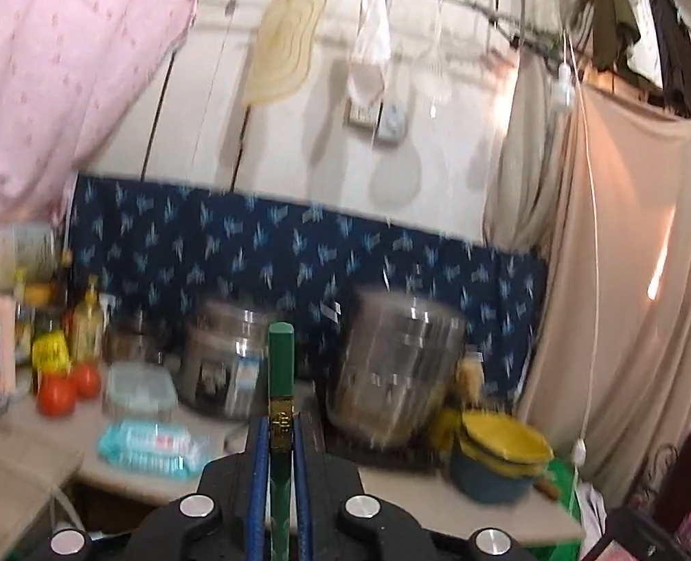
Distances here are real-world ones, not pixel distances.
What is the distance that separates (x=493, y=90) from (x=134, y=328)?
136.1 centimetres

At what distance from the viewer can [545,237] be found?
1.23 meters

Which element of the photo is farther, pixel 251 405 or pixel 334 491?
pixel 251 405

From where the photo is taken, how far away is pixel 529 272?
4.015 ft

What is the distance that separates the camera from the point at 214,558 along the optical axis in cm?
6.0

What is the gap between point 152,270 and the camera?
43.84 inches

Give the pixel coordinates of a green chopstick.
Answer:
(281,376)

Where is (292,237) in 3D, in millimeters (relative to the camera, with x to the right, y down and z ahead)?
(-140, -118, 1133)

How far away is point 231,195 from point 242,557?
1113 mm

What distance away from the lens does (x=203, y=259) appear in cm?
111.7

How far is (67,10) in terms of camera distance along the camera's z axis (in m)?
0.69

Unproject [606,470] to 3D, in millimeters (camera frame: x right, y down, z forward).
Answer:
(936, 617, 1156)

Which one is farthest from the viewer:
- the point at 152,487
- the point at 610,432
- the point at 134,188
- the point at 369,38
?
the point at 610,432

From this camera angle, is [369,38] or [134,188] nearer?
[369,38]

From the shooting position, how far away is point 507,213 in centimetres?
126.8

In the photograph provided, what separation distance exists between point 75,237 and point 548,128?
1490 millimetres

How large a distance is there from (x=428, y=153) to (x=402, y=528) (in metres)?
1.33

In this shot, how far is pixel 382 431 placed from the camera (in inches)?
33.66
